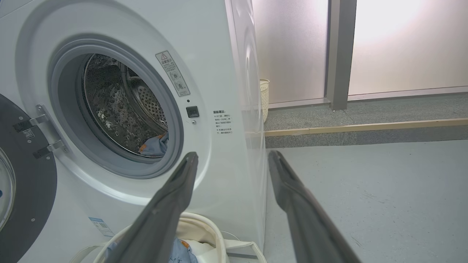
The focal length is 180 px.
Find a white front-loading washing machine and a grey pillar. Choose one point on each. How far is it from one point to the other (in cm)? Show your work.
White front-loading washing machine: pixel (223, 66), depth ≈ 28.3 cm
Grey pillar: pixel (338, 54), depth ≈ 98.1 cm
Gap across the image ≈ 68.2 cm
Depth gap = 98.1 − 28.3 = 69.8 cm
Total distance = √(gap across the image² + depth gap²) = √(68.2² + 69.8²) = 97.6 cm
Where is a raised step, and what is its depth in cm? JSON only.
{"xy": [366, 137], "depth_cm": 92.0}
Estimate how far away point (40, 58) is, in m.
0.361
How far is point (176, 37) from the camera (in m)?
0.277
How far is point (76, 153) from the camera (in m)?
0.480
